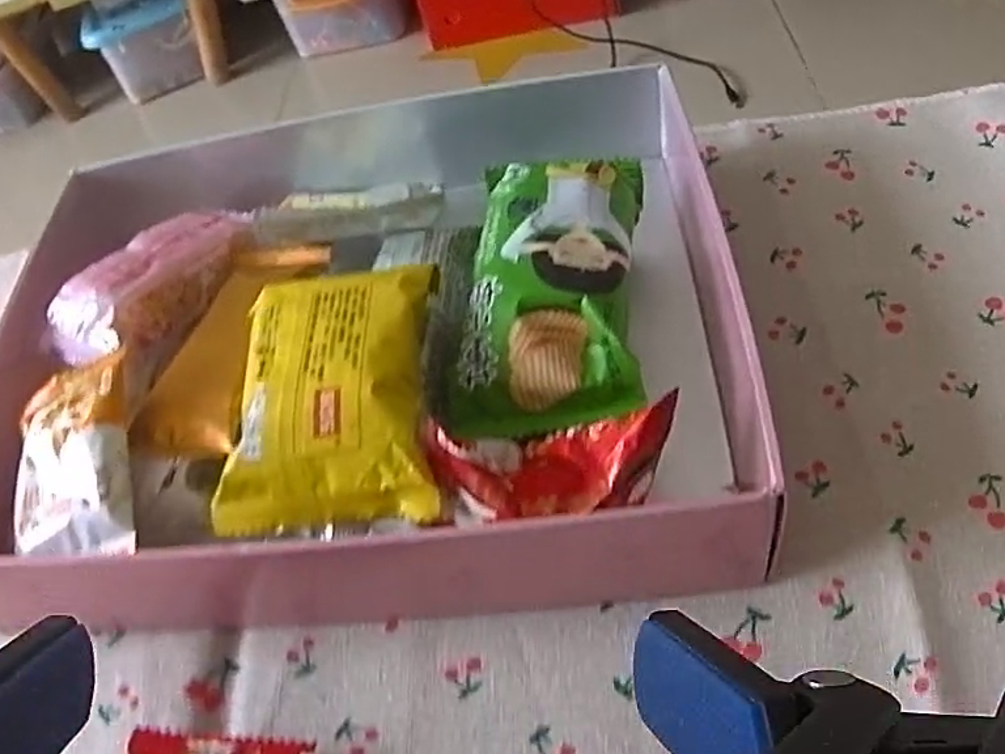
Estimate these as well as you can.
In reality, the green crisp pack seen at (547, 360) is 0.05 m wide.
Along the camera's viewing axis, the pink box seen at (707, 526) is 0.23 m out.
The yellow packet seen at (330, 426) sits 0.26 m from the camera.
